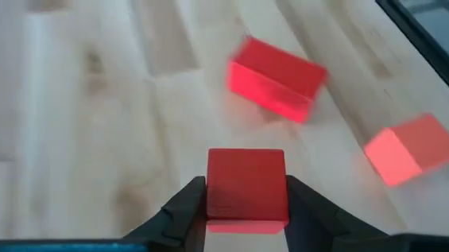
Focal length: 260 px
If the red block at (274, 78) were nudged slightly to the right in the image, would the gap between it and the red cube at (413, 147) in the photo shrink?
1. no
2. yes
2. yes
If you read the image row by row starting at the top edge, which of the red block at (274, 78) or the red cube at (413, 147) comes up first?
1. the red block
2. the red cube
1. the red block
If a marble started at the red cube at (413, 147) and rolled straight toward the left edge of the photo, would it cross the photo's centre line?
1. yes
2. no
1. yes
